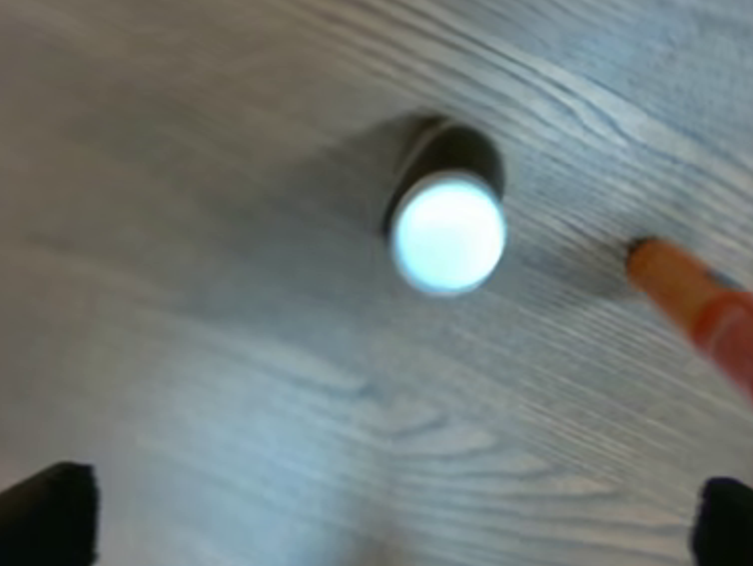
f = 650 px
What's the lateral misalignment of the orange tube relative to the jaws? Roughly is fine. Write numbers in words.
Ten centimetres to the right.

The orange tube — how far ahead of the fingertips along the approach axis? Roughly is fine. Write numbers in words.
Nine centimetres.

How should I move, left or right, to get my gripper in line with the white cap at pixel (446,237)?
Right.

